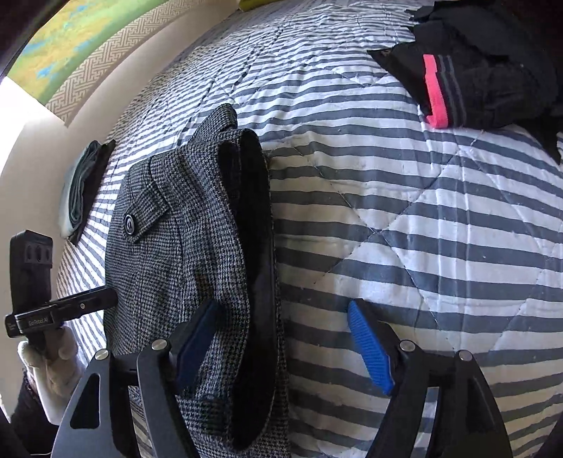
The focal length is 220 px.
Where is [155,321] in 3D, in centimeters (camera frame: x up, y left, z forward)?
(-5.5, 8.9, 12.7)

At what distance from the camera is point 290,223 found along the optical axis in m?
0.14

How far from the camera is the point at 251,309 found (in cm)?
11.2

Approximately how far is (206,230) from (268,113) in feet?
0.46

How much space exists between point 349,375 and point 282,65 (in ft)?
1.08

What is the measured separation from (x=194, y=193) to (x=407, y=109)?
0.572 feet

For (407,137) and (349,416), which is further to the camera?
(407,137)

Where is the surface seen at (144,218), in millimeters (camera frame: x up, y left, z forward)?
(19, 108, 144)

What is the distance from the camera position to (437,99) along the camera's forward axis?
0.10 meters

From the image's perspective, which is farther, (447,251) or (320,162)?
(320,162)

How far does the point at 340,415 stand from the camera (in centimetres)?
9.3

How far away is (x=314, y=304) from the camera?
0.12m

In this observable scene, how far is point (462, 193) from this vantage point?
100 mm

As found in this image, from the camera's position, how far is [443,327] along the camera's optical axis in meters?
0.09

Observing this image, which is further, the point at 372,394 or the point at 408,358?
the point at 372,394

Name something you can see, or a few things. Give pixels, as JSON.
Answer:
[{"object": "pink band", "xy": [436, 94]}]

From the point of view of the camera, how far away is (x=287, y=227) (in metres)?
0.14

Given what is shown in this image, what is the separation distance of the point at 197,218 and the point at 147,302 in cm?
7.5
